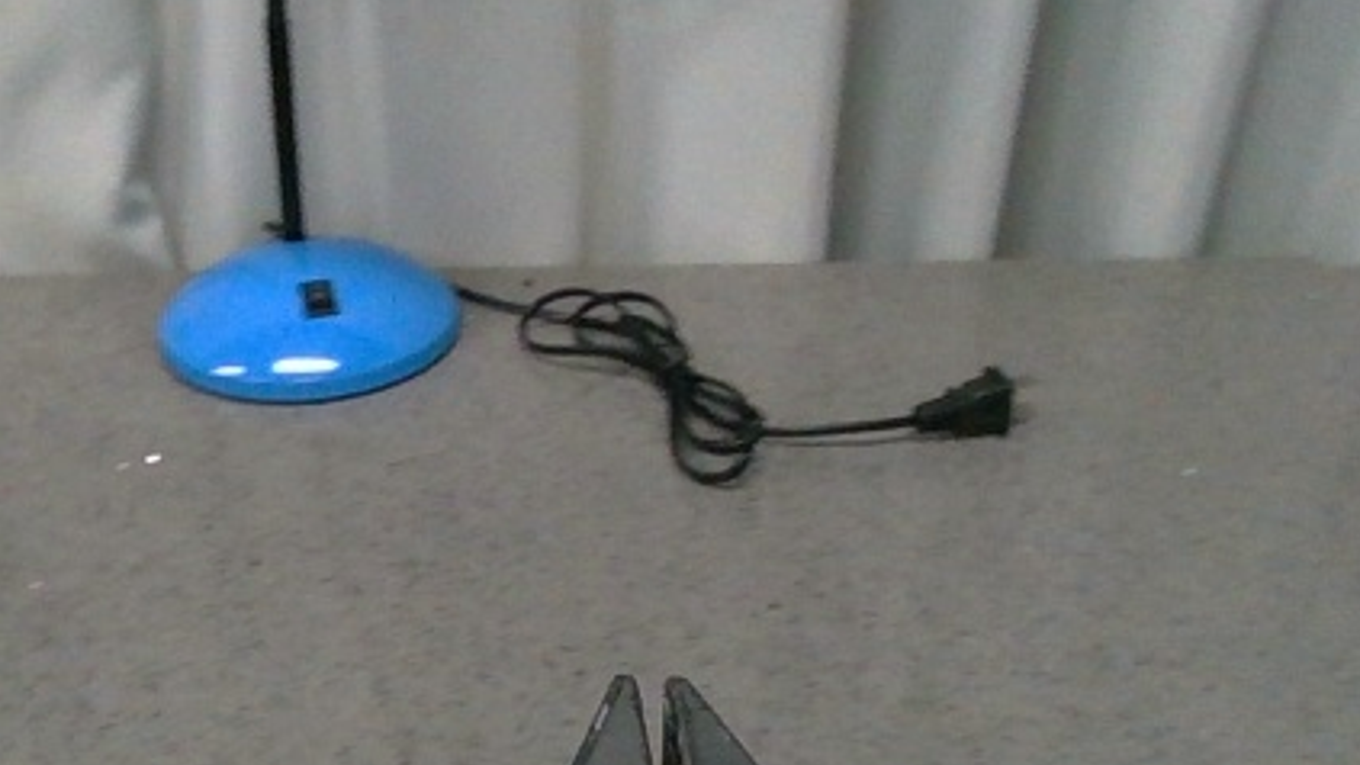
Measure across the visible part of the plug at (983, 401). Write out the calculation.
Physical size ≈ 3.4 cm
Endpoints: (930, 401), (1014, 401)
Size in the image = 1014 - 930 = 84 px
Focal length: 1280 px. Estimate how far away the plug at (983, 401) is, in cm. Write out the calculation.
Depth = focal length × physical size / size in the image = 1280 × 3.4 / 84 = 51.8 cm
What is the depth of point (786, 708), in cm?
39.6
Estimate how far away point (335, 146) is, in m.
0.645
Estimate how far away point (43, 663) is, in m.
0.420
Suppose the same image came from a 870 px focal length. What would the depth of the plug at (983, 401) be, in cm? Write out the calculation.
Depth = focal length × physical size / size in the image = 870 × 3.4 / 84 = 35.2 cm
